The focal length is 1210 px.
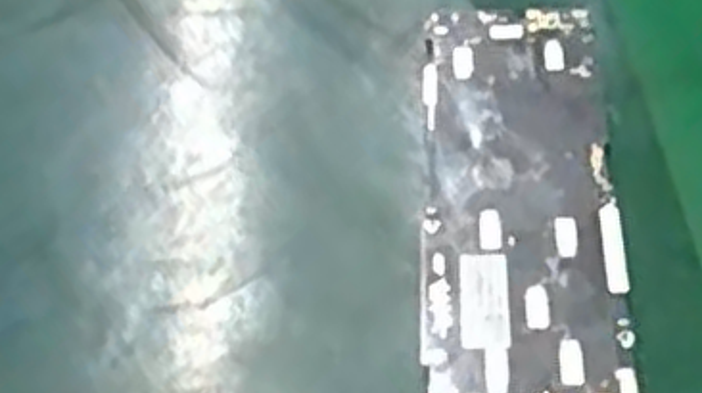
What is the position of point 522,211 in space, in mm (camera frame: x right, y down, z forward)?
(40, 4, 284)

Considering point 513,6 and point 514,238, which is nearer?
point 514,238

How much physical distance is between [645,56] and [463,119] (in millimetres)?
58

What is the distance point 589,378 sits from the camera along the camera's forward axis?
254 mm

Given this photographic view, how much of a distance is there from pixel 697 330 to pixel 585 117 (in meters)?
0.065

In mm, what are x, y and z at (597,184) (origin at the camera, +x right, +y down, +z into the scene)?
(59, -3, 289)

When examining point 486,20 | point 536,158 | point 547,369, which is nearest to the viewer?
point 547,369

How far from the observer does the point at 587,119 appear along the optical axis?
0.304 metres

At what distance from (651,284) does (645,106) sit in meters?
0.059

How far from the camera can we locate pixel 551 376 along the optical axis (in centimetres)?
25.5

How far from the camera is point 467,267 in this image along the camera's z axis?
0.904 feet

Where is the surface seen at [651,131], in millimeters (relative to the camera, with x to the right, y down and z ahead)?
(76, -17, 306)

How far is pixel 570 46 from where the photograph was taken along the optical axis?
320 mm

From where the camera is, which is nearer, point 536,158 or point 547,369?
point 547,369

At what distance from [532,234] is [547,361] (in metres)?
0.035

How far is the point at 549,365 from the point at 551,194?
0.048 m

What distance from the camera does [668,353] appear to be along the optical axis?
0.261 m

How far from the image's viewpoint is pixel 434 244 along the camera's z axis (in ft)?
0.921

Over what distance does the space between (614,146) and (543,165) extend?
1.9 cm

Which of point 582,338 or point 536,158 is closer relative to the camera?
point 582,338

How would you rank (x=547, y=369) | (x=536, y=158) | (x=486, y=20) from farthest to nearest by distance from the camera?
(x=486, y=20) > (x=536, y=158) > (x=547, y=369)

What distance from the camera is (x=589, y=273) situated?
27.3cm

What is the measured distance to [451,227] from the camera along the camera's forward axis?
28.7 centimetres
